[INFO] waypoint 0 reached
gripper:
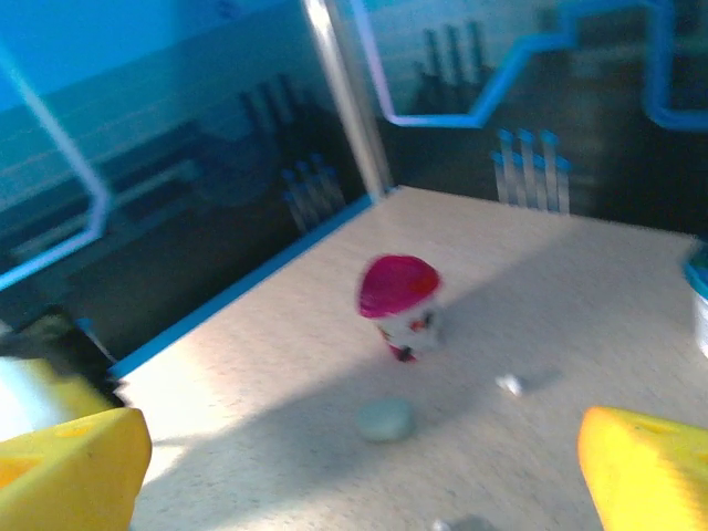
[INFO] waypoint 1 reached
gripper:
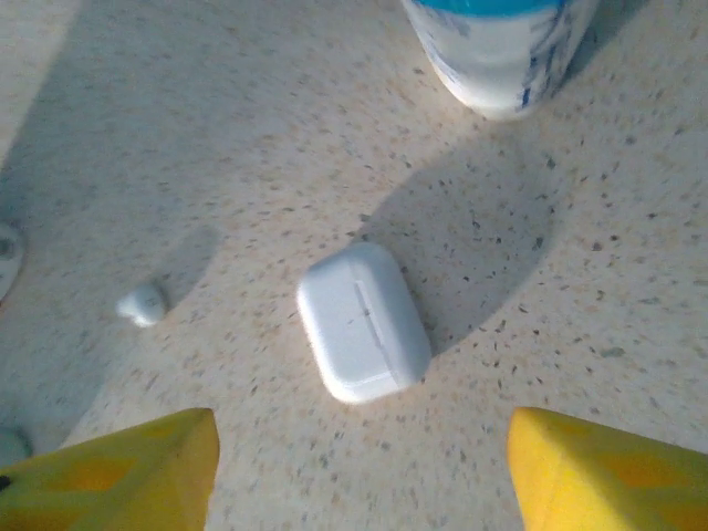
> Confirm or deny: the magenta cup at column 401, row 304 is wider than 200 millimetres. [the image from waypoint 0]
no
